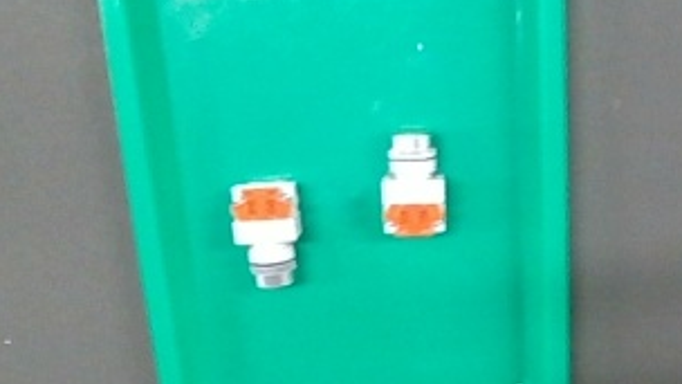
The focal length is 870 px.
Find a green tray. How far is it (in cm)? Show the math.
Position in the image: (279, 37)
Edge pixels: (128, 184), (565, 165)
Apparent size = sqrt((565 - 128)^2 + (184 - 165)^2) = 437 px
Actual size: about 26.4 cm
Depth = focal length * actual size / apparent size = 870 * 26.4 / 437 = 52.6 cm
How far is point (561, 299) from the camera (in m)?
0.555
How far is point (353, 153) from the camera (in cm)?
54.8
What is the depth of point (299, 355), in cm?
58.7
